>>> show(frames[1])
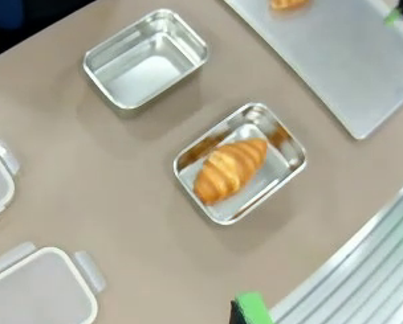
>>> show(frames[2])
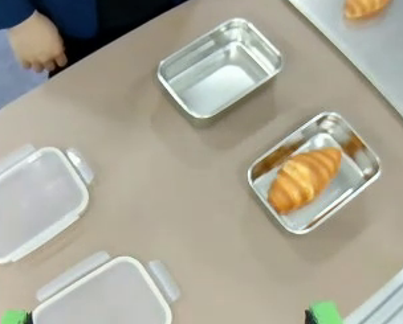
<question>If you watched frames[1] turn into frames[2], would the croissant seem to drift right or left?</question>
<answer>right</answer>
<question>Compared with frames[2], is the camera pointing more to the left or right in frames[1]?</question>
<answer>right</answer>
